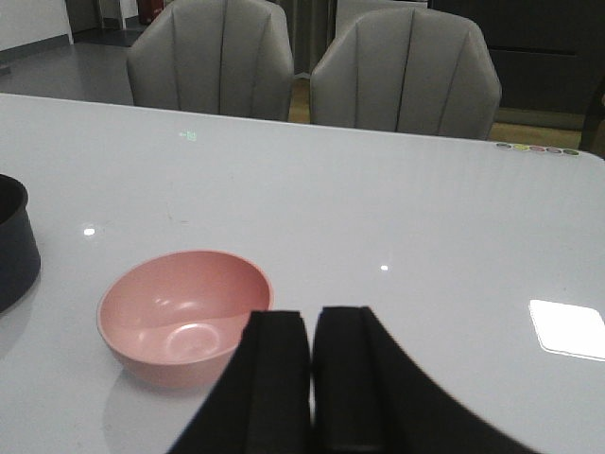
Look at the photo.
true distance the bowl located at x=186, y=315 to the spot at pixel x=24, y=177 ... 41.1 centimetres
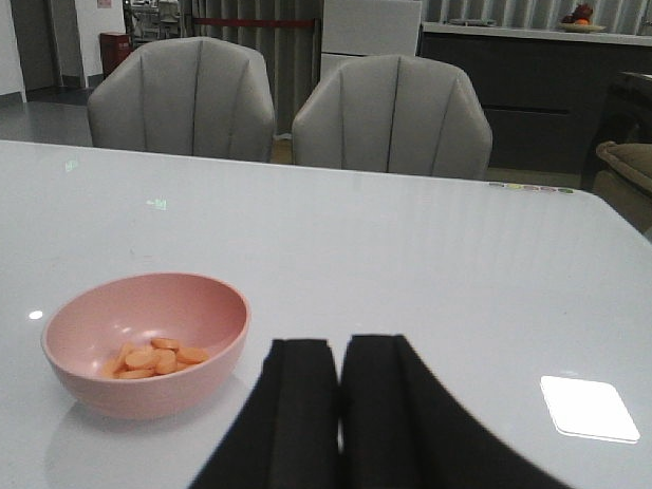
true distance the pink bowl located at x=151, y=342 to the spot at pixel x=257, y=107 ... 97.8 centimetres
